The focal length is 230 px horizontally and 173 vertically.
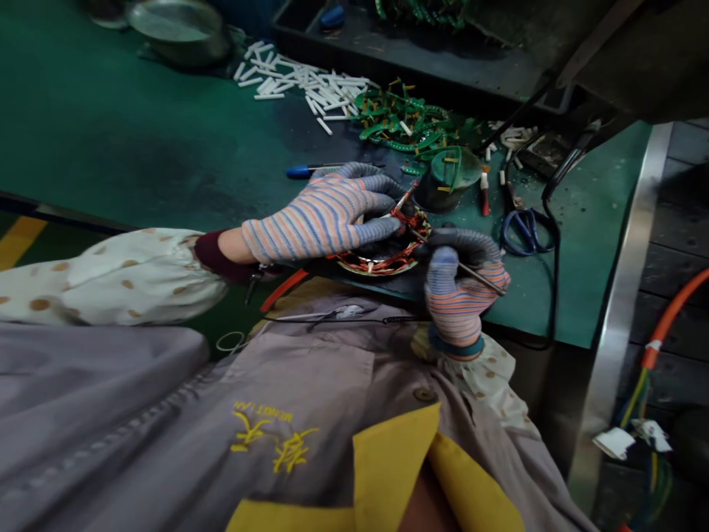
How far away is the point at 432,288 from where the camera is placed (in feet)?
0.663

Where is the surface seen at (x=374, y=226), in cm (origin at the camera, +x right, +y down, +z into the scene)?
(1.8, -4.4, 19.6)

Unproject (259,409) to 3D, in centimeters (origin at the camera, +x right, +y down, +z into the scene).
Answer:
(-6.3, 12.7, 16.3)

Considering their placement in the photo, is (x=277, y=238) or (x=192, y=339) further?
(x=192, y=339)

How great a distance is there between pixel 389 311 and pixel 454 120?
40.9 centimetres

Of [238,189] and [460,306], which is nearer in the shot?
[460,306]

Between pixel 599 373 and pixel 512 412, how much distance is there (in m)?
0.150

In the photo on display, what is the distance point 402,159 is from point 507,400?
0.456 meters

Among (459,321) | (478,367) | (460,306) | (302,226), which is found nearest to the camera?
(302,226)

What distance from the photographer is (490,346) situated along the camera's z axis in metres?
0.267

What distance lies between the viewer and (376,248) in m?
0.319

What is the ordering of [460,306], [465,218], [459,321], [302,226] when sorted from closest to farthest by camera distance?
[302,226]
[460,306]
[459,321]
[465,218]

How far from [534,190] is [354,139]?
0.935ft

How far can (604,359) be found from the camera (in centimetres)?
29.6

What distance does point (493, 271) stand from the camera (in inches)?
7.25

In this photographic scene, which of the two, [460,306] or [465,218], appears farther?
[465,218]

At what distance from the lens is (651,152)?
1.108ft

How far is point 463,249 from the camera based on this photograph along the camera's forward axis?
190mm

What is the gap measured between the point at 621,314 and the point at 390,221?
15.58 inches

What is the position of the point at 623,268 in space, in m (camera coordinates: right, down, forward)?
(0.403, 0.005, 0.317)

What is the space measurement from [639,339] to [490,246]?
0.378 m

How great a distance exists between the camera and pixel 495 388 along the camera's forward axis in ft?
0.849

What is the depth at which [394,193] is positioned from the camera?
0.716ft
